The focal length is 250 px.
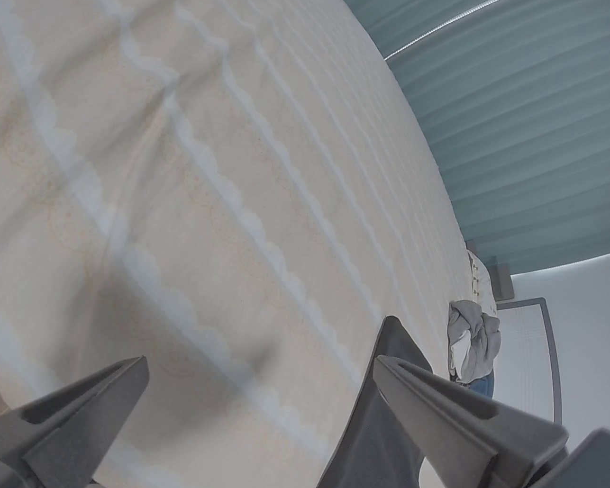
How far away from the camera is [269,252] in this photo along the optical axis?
0.568ft

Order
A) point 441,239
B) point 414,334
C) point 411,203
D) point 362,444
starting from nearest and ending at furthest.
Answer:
point 362,444, point 414,334, point 411,203, point 441,239

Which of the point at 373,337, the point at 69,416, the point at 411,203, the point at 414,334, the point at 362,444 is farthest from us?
the point at 411,203

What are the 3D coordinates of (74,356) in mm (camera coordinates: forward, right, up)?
(70, -96, -50)

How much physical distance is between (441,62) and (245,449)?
173.6 cm

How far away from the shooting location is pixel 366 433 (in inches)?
8.16

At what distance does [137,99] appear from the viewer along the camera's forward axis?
113 millimetres

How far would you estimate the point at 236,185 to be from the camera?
0.163 m

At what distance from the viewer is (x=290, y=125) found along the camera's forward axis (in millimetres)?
232

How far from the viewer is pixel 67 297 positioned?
0.073 metres

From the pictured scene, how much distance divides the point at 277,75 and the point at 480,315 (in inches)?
30.58

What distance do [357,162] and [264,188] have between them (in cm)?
19.3

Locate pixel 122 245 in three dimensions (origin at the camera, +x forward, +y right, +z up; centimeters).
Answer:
(9.8, -8.7, -0.1)

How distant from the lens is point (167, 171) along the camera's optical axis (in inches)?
4.87

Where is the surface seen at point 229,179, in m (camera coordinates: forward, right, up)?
(0.159, -0.051, 0.044)

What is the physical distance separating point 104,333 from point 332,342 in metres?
0.174

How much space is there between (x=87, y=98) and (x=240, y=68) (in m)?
0.145

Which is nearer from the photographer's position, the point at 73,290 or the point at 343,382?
the point at 73,290

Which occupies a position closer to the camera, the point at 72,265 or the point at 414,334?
the point at 72,265

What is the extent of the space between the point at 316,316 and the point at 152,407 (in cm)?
13.7

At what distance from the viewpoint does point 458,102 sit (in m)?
1.218

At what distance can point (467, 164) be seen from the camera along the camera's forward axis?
1389mm

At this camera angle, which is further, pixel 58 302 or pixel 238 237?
pixel 238 237
